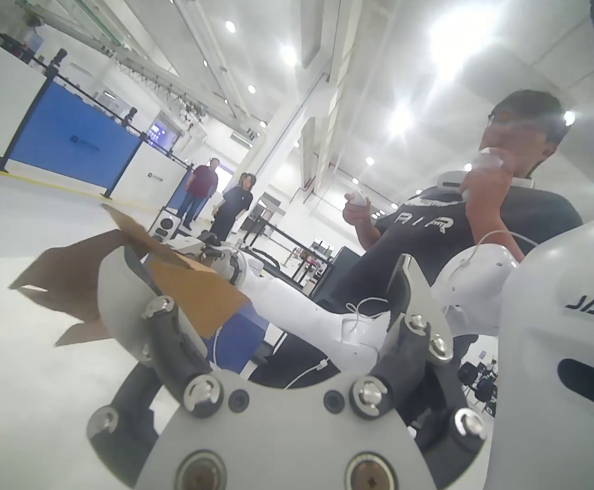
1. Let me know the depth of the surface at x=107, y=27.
4.03 metres
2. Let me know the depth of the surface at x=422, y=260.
0.60 metres
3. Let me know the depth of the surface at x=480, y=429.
0.06 metres
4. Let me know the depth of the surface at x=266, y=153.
5.63 metres
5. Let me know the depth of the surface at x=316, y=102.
5.40 metres
